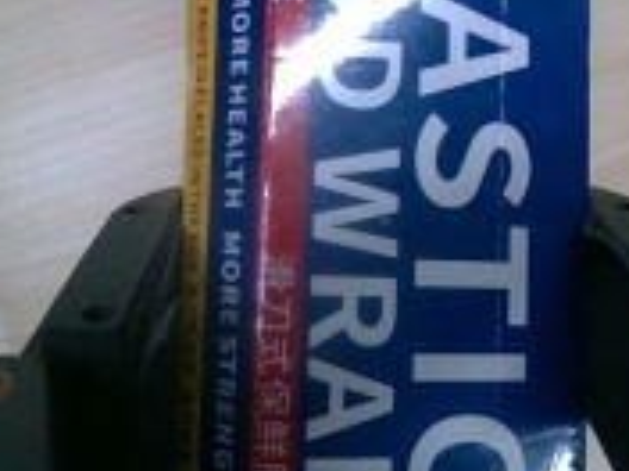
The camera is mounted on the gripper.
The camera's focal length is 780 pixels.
The box near (398, 198) — depth? -> 8.9 cm
Does the spot at pixel (87, 469) lie beyond 10 cm of the camera? -> no
Give me the range from the camera to the spot at pixel (373, 194). -> 8.9 cm
